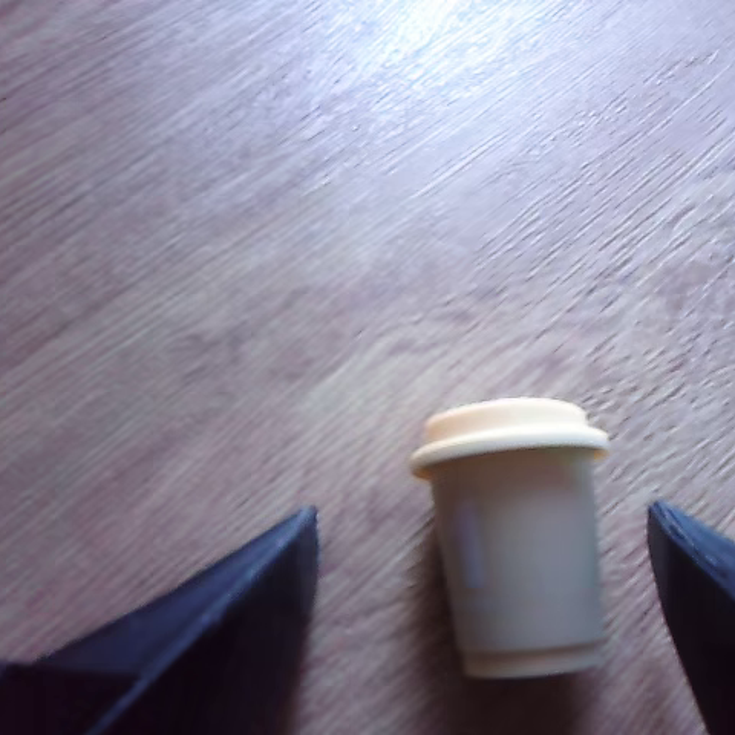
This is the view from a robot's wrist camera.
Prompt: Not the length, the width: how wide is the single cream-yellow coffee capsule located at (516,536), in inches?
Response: Probably around 1.1 in.

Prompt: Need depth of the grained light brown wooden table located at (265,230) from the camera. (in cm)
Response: Depth: 17.2 cm.

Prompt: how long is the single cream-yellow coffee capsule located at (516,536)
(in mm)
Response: I make the single cream-yellow coffee capsule located at (516,536) about 45 mm.

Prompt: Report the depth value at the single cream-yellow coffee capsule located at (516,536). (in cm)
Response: I'd say 11.5 cm.

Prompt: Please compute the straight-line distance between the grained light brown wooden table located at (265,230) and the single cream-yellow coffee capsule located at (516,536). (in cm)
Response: They're about 10.1 cm apart.

